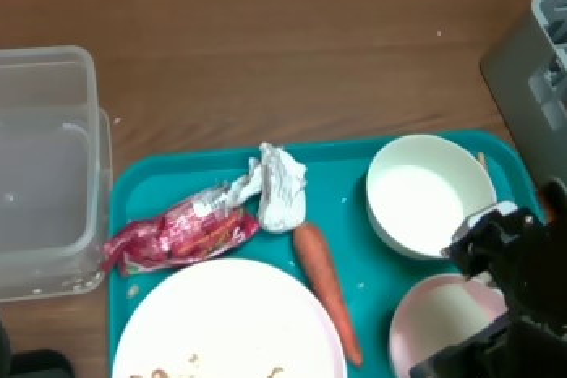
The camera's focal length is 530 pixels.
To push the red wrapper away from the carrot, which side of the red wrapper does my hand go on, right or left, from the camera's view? Right.
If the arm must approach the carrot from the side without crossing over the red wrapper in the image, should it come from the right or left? Right.
